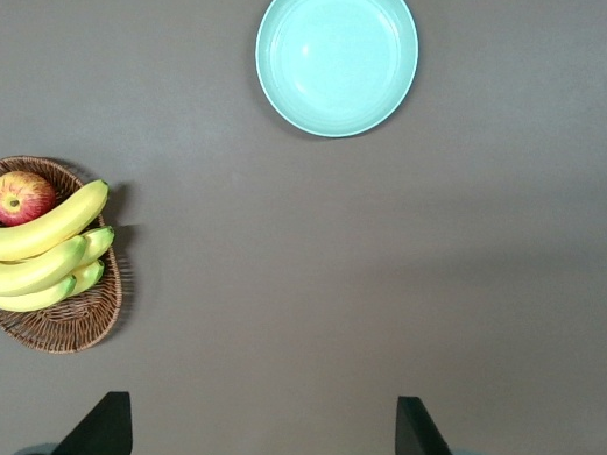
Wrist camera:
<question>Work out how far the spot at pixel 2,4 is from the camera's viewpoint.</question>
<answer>That's 58.6 centimeters.</answer>
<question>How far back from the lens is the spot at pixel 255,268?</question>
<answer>Roughly 63.4 centimeters from the viewpoint.</answer>
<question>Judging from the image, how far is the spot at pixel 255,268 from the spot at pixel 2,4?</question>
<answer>roughly 47.5 centimeters</answer>
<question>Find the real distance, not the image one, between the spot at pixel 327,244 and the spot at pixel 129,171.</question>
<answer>Just about 29.0 centimeters.</answer>
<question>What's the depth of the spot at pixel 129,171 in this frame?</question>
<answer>Somewhere near 61.7 centimeters.</answer>
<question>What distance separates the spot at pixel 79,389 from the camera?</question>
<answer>I'd estimate 66.9 centimeters.</answer>
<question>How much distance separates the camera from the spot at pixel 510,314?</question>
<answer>Estimated at 63.8 centimeters.</answer>
